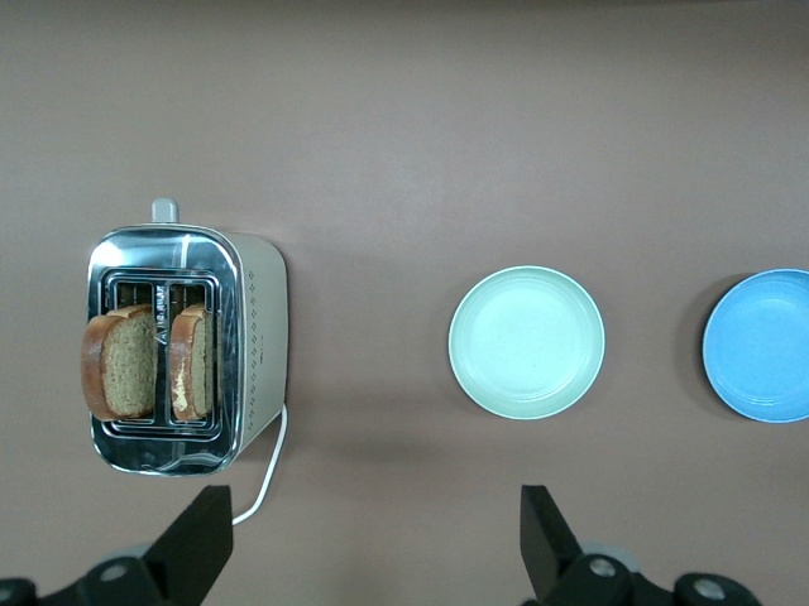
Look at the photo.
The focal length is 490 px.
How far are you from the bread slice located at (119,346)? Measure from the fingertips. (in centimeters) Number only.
38.3
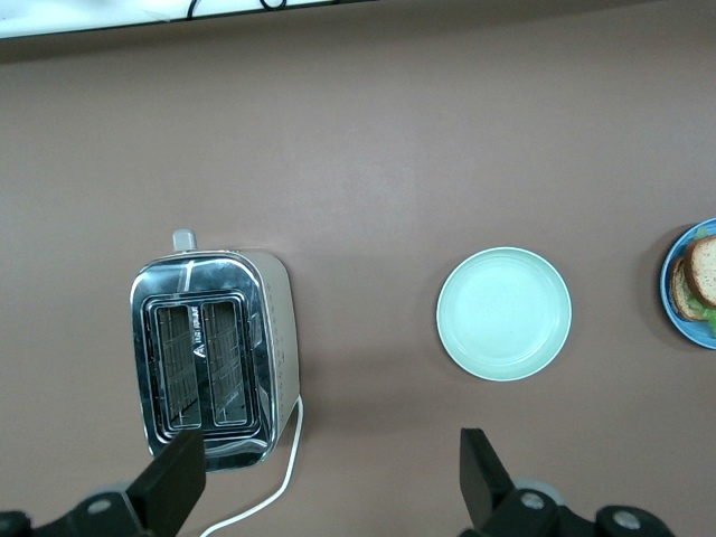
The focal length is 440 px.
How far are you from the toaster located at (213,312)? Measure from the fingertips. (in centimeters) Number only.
35.6
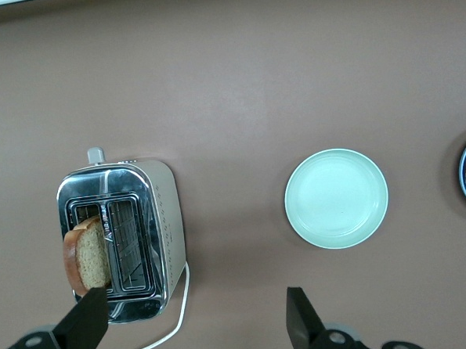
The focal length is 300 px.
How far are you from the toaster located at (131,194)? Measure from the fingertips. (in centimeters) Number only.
31.0
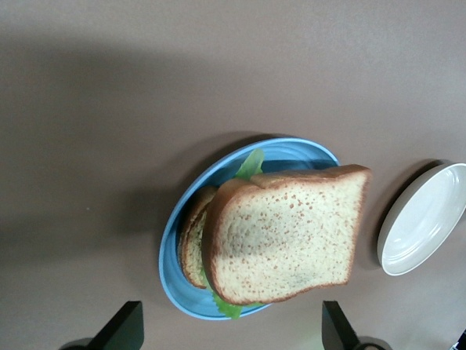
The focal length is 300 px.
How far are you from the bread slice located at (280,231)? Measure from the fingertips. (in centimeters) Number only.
7.4
